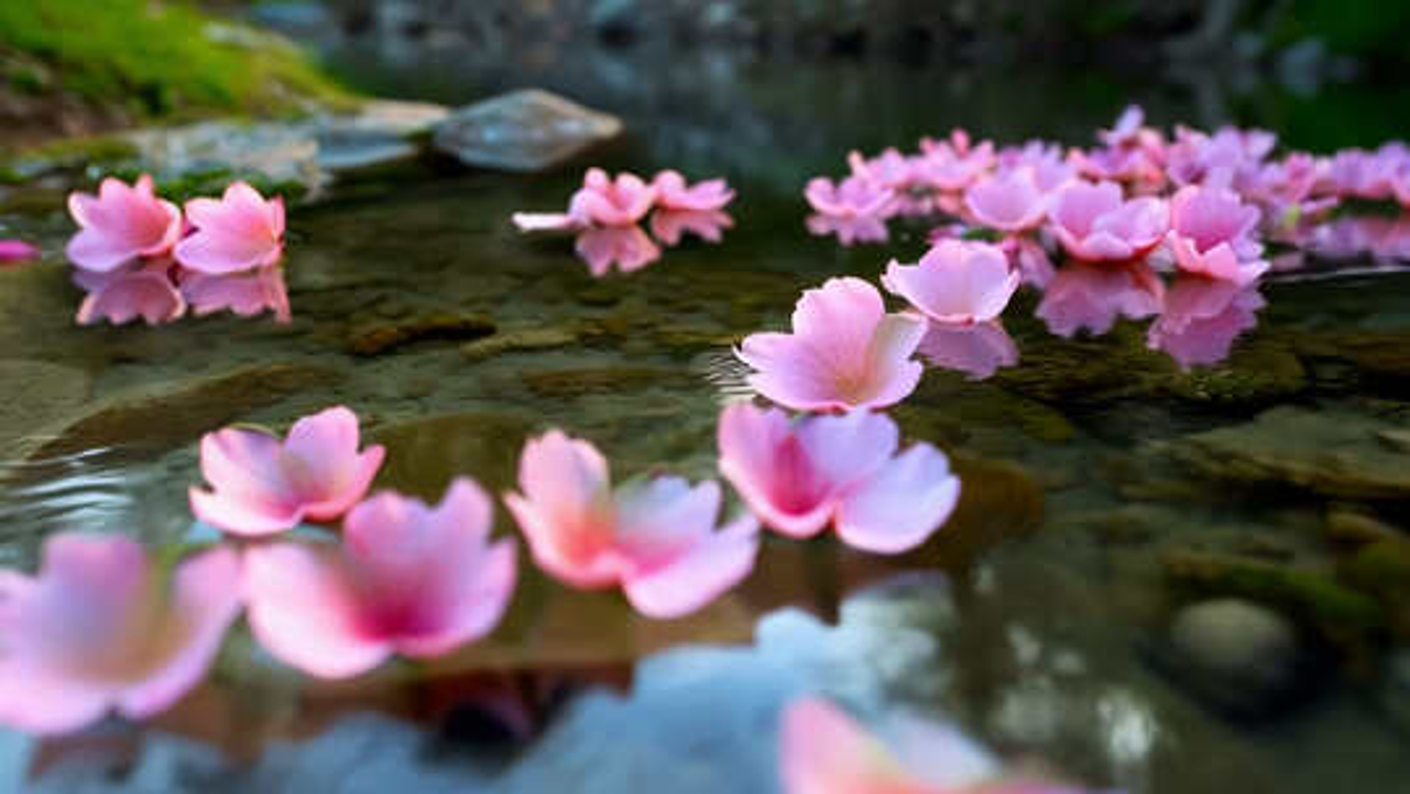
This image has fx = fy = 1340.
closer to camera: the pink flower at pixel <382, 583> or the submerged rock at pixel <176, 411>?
The pink flower
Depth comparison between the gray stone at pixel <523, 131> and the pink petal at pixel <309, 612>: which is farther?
The gray stone
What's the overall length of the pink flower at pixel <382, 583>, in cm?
~6.1cm
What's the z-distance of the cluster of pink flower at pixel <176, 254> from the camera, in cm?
~59.2cm
